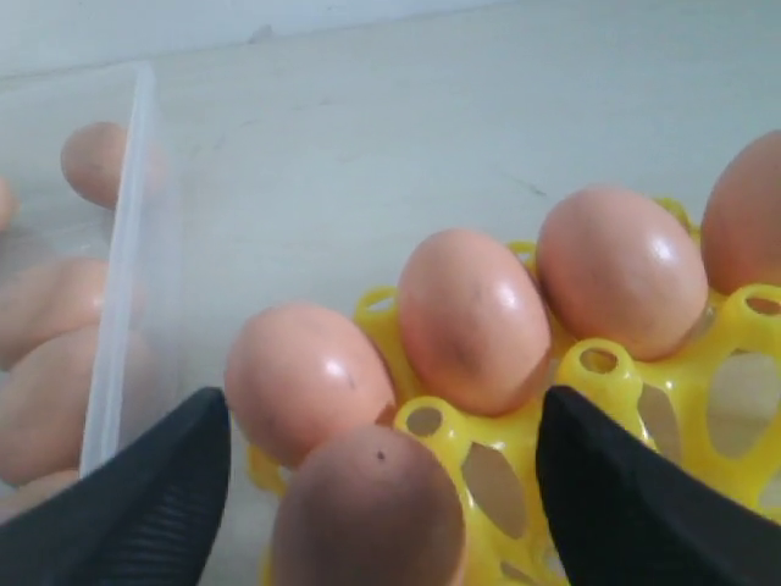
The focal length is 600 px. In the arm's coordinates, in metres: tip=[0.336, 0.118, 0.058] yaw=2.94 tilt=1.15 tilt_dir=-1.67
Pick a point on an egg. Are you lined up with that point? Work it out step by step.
Egg: at (367, 514)
Spot straight below the gripper: (436, 561)
Offset right in the image ≈ -0.002 m
Offset up in the image ≈ -0.021 m (as if seen from straight overhead; perspective puts the point's pixel above the landing spot)
Image right, in the arm's axes = (cos(yaw), sin(yaw)) = (cos(2.94), sin(2.94)) = (-0.980, 0.200)
Image up, in the arm's axes = (-sin(yaw), cos(yaw)) = (-0.200, -0.980)
Move = offset right × image right + offset up × image up = -0.002 × (-0.980, 0.200) + (-0.021) × (-0.200, -0.980) = (0.006, 0.020) m
Target = tip + move = (0.336, 0.118) + (0.006, 0.020) = (0.342, 0.138) m
Length of the move = √(0.006² + 0.020²) = 0.021 m
Lined up (within 0.02 m)? 0.021 ≥ 0.02, so no
